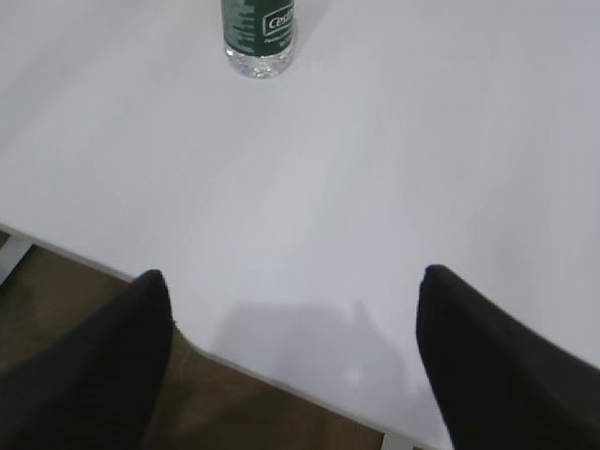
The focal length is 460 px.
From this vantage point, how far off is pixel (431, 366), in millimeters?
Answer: The camera is 113 millimeters from pixel (431, 366).
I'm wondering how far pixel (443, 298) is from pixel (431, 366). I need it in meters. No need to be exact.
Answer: Somewhere around 0.02 meters.
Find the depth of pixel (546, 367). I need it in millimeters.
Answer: Somewhere near 75 millimeters.
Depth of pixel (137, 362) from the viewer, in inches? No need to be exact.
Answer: Roughly 4 inches from the viewpoint.
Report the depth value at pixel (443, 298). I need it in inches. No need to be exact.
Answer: Roughly 4 inches from the viewpoint.
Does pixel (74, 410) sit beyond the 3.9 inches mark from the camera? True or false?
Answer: false
